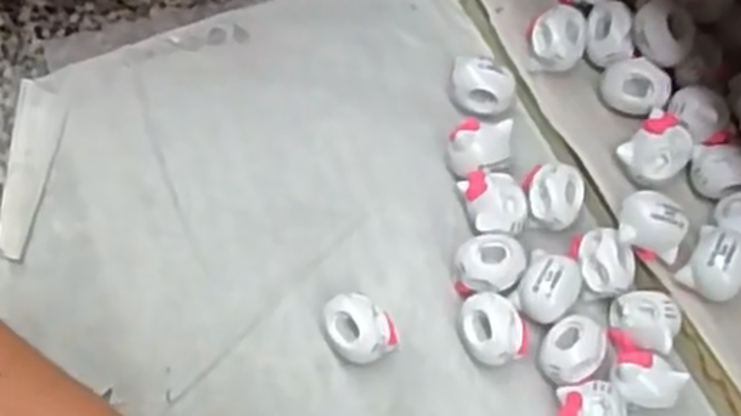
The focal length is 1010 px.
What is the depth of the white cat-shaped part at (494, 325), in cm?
35.8
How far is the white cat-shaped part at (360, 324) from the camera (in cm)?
35.4
